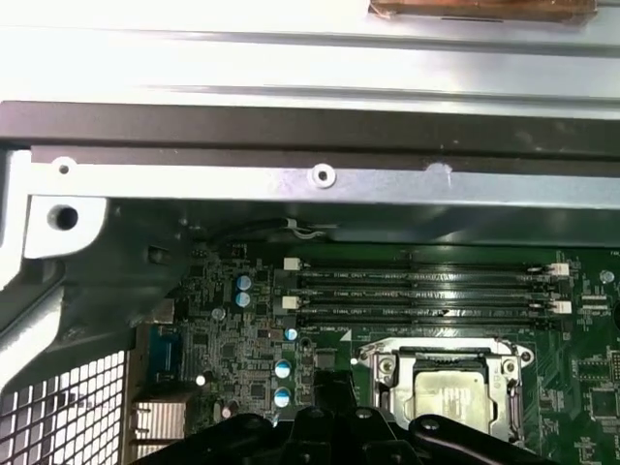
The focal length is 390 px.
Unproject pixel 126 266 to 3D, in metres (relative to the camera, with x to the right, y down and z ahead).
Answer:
(-0.057, 0.009, 0.119)

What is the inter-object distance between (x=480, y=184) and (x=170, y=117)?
63mm

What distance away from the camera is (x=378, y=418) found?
4.15 inches

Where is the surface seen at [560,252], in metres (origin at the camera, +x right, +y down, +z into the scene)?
(0.152, 0.009, 0.229)

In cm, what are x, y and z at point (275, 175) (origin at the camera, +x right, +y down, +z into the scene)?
(-0.6, -1.2, 7.5)

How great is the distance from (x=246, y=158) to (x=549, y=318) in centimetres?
21.0

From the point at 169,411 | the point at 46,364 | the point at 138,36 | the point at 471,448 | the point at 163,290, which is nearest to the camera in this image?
the point at 471,448

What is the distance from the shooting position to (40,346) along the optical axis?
8.5 centimetres

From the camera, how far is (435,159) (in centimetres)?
7.7

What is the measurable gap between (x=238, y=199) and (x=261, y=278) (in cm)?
15.0

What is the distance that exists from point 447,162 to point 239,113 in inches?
1.67

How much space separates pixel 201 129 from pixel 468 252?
19.3 cm

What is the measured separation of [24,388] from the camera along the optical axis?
112mm

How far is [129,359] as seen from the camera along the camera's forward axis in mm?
180

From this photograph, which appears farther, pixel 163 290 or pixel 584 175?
pixel 163 290

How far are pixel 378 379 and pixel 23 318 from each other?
176 millimetres

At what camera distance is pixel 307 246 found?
0.738 feet

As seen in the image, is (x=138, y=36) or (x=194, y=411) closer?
(x=194, y=411)

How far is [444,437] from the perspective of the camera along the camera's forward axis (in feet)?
0.323

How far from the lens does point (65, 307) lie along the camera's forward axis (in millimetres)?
89

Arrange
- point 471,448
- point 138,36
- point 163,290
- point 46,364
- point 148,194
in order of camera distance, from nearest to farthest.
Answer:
point 148,194 < point 471,448 < point 46,364 < point 163,290 < point 138,36

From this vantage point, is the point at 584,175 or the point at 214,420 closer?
the point at 584,175

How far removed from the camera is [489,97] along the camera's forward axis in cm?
26.3
